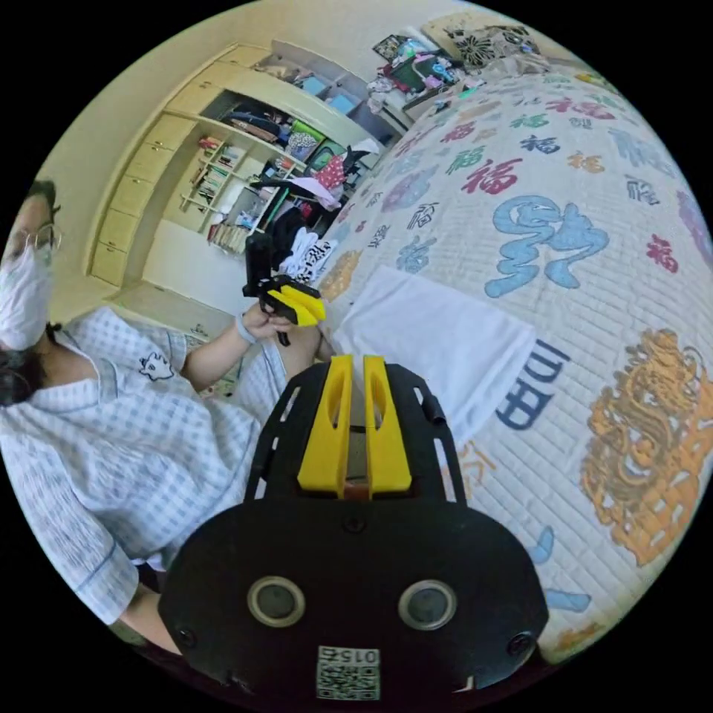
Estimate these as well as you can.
For this image, is the spot at pixel (310,476) less than 2.8cm away from the camera? -> No
For this image, is the spot at pixel (182,269) less than 400cm away from the camera? -> Yes
For this image, is the spot at pixel (408,203) less than 20cm away from the camera? -> No
For this image, is the spot at pixel (527,356) less than 7cm away from the camera? -> No
For this image, is the spot at pixel (544,395) less than 30cm away from the camera? -> Yes
For this image, is the spot at pixel (512,252) less than 9cm away from the camera? -> No
what depth is the spot at pixel (489,480) at
Answer in centimeters. -> 13.0cm
